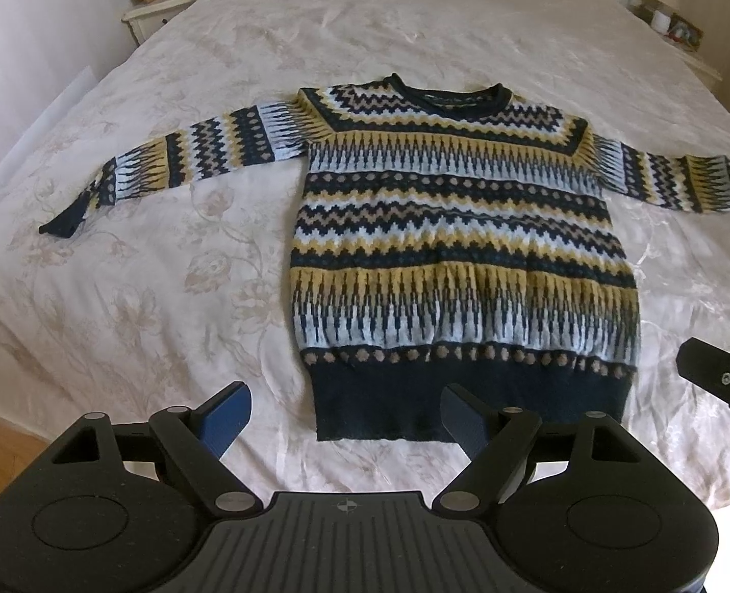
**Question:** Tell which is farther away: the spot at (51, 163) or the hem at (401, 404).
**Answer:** The spot at (51, 163) is further.

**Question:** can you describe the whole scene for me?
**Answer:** a long-sleeved knit top with navy, yellow, pale blue and brown bands is spread out on a bed with a pale floral cover. a black gripper with two jaws reaches in from the bottom edge. bits of pale furniture show in the top corners.

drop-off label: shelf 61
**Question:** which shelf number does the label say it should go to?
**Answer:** it should go to shelf 61.

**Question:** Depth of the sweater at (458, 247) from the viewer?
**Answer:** I'd estimate 364 mm.

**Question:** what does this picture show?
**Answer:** a patterned knit sweater laid out flat on a floral bedspread, with a dark gripper in the foreground.

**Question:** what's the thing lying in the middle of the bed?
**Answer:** a patterned knit sweater

